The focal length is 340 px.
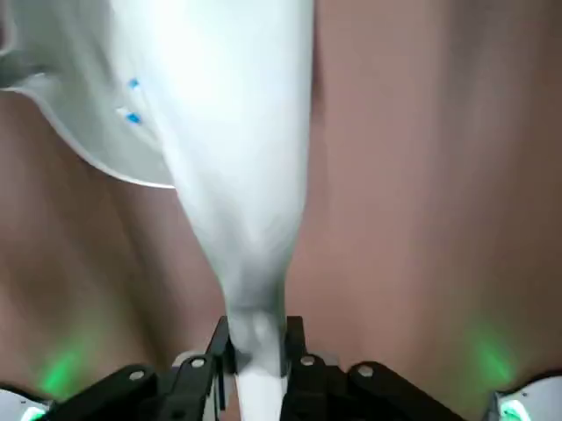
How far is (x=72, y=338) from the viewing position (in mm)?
585

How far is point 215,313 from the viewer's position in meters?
0.534

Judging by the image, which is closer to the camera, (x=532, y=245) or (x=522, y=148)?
(x=522, y=148)

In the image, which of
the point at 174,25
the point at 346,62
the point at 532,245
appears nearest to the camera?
the point at 174,25

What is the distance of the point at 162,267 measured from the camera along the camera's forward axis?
49.4 cm

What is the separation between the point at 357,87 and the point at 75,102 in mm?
298

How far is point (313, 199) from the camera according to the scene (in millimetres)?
425

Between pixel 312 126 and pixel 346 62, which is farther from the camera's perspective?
pixel 312 126

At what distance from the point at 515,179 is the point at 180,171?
418 mm

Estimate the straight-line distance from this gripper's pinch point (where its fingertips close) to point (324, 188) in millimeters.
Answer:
280

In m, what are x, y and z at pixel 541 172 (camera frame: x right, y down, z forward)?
(0.299, -0.046, 0.388)

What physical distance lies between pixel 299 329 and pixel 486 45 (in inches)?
13.54

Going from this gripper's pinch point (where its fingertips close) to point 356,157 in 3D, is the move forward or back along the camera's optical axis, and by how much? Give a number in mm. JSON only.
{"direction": "forward", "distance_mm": 239}

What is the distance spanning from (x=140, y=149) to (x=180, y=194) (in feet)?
0.981

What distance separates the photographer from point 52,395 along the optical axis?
0.677 meters

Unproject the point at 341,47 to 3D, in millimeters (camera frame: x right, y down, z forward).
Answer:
(59, -164, 338)

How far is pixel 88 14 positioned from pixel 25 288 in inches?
17.06

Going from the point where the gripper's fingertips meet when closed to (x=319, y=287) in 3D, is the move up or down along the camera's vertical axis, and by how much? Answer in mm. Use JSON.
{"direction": "down", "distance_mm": 55}

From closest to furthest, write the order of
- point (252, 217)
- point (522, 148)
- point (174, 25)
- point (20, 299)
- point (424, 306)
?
point (174, 25) < point (252, 217) < point (522, 148) < point (424, 306) < point (20, 299)

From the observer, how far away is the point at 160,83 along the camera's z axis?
0.327 feet

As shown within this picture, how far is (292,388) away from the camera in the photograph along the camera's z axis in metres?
0.094

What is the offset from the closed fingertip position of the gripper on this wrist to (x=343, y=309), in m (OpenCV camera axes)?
(0.102, 0.092, 0.358)

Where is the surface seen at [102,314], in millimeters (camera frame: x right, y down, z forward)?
(-293, 167, 550)

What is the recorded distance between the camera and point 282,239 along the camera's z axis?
12.0 cm

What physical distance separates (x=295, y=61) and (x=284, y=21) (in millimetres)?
11

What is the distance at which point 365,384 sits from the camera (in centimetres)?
9.5

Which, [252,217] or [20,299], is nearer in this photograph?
[252,217]
